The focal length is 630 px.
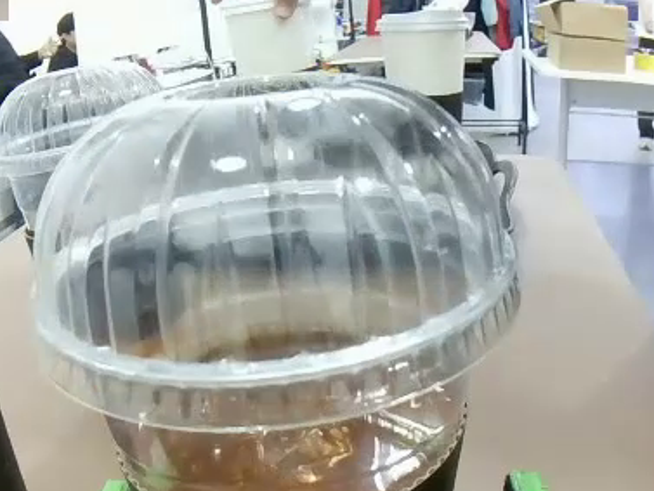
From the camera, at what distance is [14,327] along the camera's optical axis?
0.428 m

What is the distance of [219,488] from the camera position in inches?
3.86

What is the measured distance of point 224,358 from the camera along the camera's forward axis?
0.279 ft

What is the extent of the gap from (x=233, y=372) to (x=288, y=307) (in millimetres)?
12

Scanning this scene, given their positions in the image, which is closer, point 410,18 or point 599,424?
point 599,424

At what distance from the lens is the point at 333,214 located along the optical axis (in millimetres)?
87

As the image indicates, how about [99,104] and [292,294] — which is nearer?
[292,294]

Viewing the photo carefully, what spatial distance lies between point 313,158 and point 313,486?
0.053 meters

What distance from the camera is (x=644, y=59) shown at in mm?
1559

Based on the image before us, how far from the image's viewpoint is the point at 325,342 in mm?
86

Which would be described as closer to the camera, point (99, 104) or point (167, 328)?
point (167, 328)

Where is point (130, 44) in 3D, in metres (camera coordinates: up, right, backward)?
(0.849, -0.808, -2.448)

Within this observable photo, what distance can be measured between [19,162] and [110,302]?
0.619ft

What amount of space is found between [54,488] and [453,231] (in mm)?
255

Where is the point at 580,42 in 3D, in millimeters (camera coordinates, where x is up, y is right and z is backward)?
(538, 648, -1486)

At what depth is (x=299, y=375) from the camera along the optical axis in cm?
8.4

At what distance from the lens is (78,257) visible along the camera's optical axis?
0.306 feet

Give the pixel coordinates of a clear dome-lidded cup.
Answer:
(283,333)
